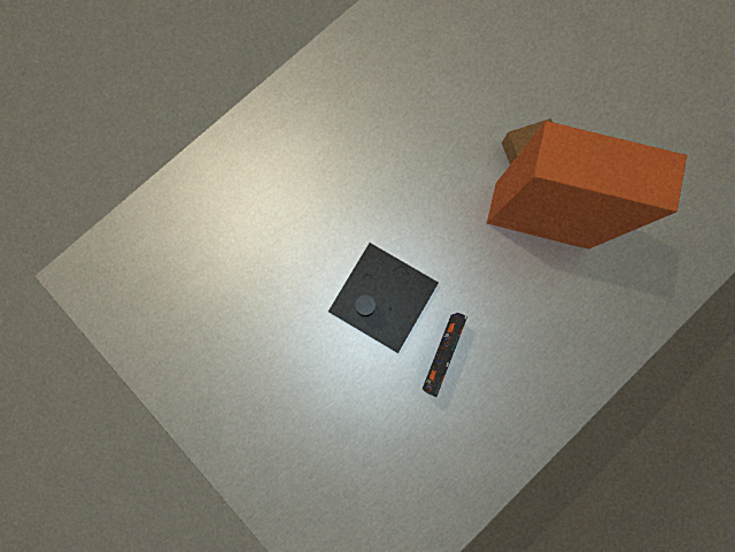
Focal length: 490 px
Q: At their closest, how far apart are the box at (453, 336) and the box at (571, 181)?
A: 5.3 in.
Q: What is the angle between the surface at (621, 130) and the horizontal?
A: 0 deg.
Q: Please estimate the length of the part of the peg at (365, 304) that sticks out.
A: 1.9 in.
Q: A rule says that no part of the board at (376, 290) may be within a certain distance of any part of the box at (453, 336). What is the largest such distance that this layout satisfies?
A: 1.4 in.
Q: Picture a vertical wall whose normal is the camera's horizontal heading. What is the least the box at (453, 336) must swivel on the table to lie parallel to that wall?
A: 68 deg.
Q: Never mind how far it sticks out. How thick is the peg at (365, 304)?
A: 1.0 in.
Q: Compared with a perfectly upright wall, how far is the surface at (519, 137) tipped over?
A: 89 deg.
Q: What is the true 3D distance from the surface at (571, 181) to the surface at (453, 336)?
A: 8.8 in.
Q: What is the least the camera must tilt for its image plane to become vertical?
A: 82 deg.
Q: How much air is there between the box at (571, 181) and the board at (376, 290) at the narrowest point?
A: 4.2 in.
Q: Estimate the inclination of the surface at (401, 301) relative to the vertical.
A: 90 deg.
